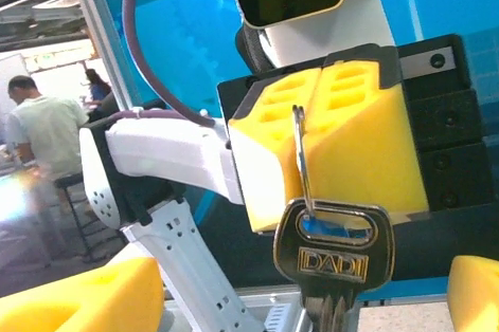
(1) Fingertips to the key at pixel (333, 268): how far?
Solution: Estimated at 9 millimetres.
